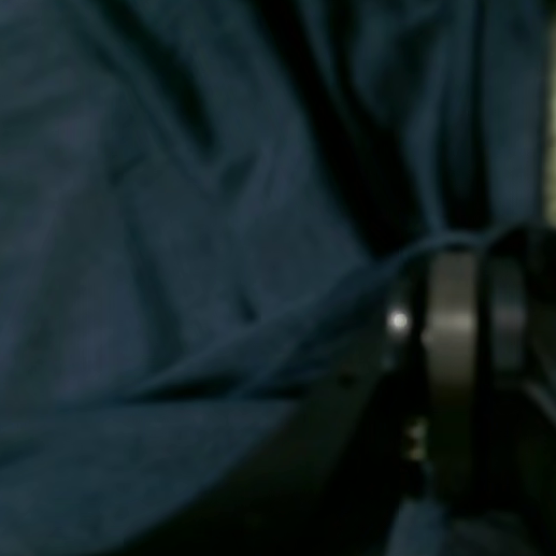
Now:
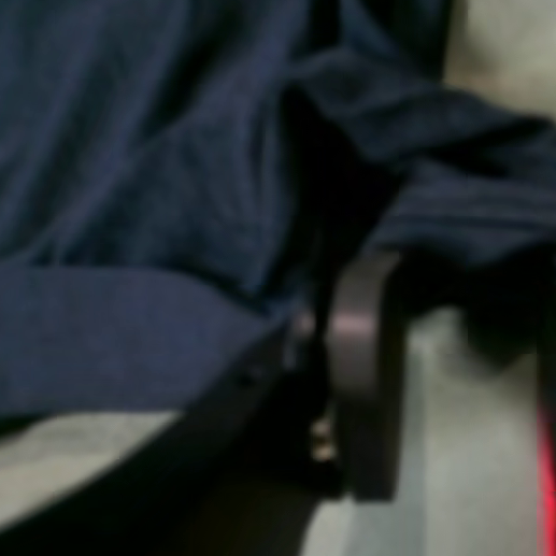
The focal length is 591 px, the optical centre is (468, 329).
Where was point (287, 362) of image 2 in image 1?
on the gripper
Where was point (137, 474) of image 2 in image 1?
on the gripper
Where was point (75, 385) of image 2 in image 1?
out of view
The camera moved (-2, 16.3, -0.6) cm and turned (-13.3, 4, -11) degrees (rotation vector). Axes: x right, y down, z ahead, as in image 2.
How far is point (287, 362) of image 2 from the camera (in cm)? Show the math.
Same point in image 1: it moves with the camera, so can't triangulate
Estimated depth ≈ 8.4 cm
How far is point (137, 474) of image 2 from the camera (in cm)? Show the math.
Same point in image 1: it moves with the camera, so can't triangulate
Estimated depth ≈ 6.3 cm
